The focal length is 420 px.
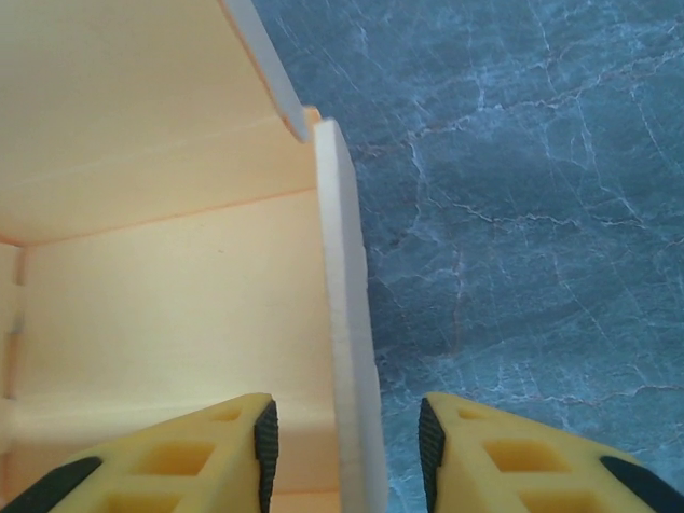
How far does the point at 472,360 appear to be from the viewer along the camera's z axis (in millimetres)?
164

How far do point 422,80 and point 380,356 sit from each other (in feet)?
0.399

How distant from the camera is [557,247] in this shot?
16.6 cm

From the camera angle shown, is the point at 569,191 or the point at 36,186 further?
the point at 569,191

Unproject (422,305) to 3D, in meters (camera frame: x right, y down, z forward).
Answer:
(0.032, 0.020, 0.170)

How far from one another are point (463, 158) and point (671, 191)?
0.266ft

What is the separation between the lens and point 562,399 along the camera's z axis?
15.7 cm

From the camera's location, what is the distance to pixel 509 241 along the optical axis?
169mm

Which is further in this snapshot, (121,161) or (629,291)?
(629,291)

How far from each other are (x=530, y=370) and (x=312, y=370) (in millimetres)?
83

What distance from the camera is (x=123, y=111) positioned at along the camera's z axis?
0.110 meters

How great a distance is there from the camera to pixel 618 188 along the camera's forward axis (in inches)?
6.54

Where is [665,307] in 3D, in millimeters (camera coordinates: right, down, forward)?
(122, 19, 157)

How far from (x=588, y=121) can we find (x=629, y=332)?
3.41 inches

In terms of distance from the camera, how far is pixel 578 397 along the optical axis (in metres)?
0.156

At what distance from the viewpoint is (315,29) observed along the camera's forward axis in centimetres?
19.8

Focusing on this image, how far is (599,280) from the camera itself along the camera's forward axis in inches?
6.36

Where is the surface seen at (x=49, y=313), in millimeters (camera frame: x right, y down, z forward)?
(-118, 23, 170)

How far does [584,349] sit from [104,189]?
18.2cm

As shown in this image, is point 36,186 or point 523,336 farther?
point 523,336

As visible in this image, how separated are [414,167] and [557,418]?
11.3 cm
